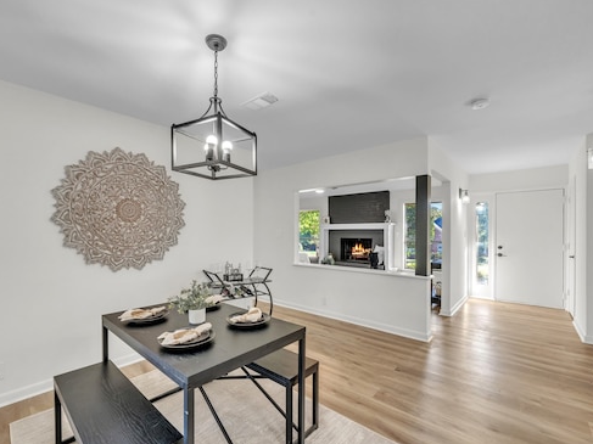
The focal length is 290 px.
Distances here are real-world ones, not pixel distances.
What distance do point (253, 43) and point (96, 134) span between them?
5.91 ft

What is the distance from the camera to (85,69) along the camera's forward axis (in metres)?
2.01

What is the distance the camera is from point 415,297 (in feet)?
11.8

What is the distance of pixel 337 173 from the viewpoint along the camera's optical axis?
14.3 feet

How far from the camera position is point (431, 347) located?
336cm

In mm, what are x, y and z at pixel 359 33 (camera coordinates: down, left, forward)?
(-1097, -356, 1762)

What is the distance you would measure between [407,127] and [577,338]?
134 inches

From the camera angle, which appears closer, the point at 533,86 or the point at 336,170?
the point at 533,86

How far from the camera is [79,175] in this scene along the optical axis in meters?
2.42

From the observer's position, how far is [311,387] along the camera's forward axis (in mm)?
2389

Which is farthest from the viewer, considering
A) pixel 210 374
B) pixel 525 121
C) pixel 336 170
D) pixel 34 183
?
pixel 336 170

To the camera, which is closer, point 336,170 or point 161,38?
point 161,38

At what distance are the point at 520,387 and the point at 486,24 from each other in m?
2.79

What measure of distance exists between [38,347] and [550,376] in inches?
178

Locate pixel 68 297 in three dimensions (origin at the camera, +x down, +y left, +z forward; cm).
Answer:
(67, 201, 234)

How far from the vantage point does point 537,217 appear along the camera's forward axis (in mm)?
5376

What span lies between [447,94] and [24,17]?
2.92m

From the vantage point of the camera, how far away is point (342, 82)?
91.1 inches

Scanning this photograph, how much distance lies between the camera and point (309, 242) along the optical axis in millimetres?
8017

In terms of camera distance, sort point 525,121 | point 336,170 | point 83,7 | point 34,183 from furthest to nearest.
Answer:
point 336,170, point 525,121, point 34,183, point 83,7

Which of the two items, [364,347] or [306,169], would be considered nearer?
[364,347]

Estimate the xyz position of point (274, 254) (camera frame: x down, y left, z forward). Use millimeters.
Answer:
(615, 433, 5182)

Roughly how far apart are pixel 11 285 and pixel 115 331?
3.81ft
